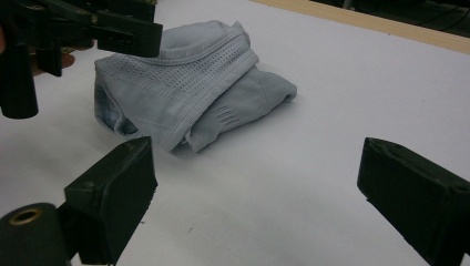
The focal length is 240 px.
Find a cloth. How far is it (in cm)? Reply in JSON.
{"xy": [157, 92], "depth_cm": 21.3}
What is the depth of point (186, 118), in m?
0.208
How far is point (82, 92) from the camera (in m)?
0.300
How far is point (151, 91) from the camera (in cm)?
21.3
